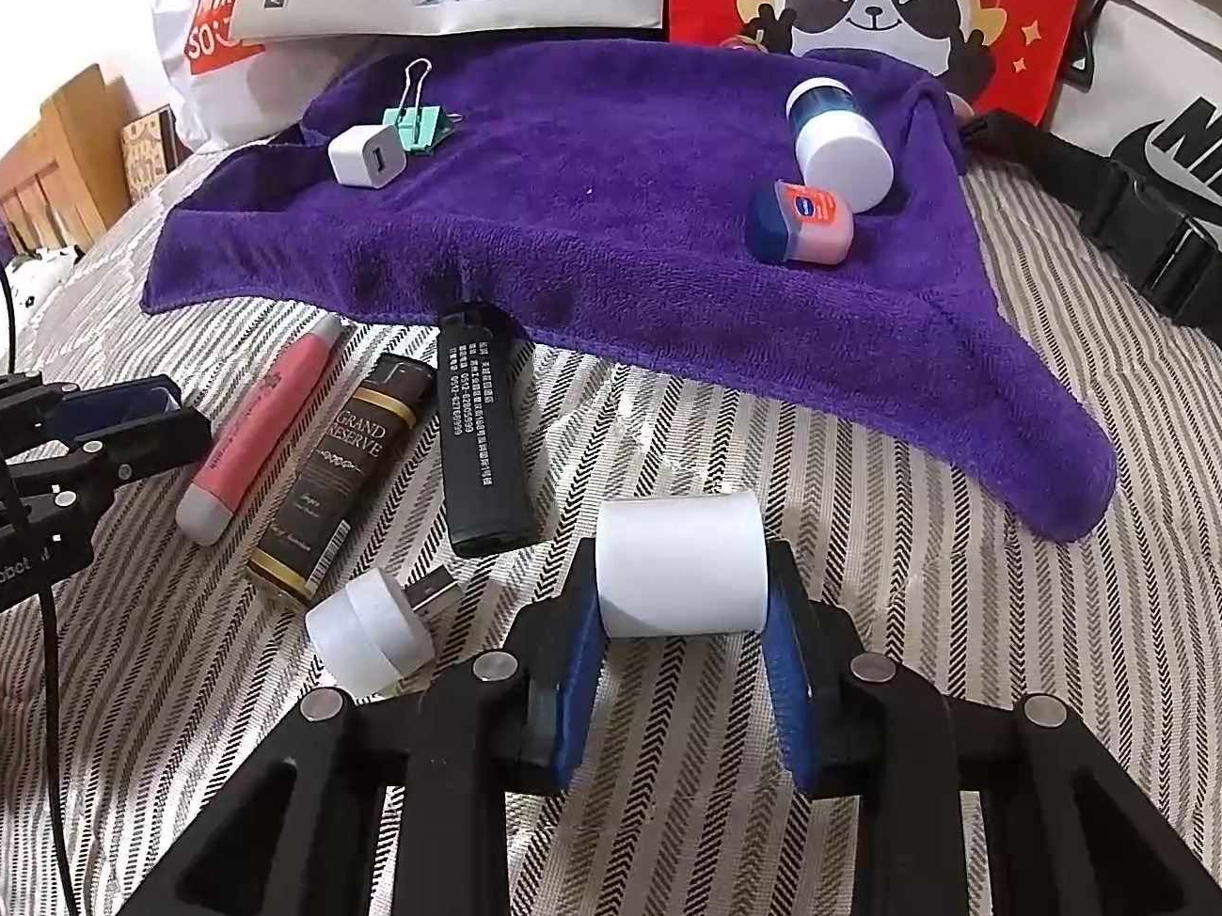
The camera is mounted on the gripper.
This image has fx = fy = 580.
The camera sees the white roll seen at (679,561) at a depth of 10.1 cm.
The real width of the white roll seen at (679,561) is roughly 3.1 cm.
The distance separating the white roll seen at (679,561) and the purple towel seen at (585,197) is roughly 17.0 cm.
